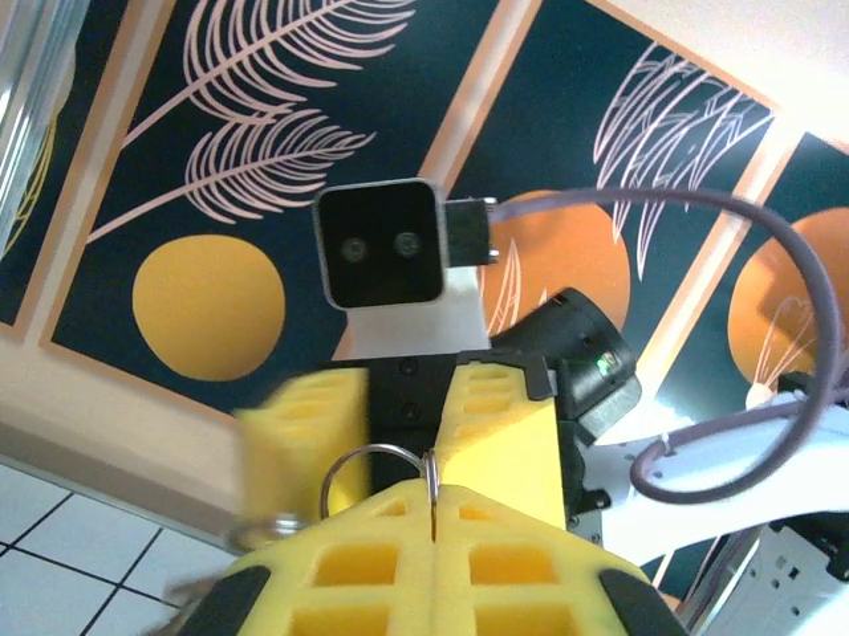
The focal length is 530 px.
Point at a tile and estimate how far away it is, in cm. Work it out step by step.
Position in the image: (89, 535)
Edge pixels: (45, 520), (139, 553)
Size in the image = √((139 - 45)² + (553 - 520)²) = 100 px
Actual size ≈ 9.4 cm
Distance = focal length × actual size / size in the image = 530 × 9.4 / 100 = 49.8 cm
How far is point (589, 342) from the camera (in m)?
0.246
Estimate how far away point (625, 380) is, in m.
0.255
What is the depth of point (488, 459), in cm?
10.5
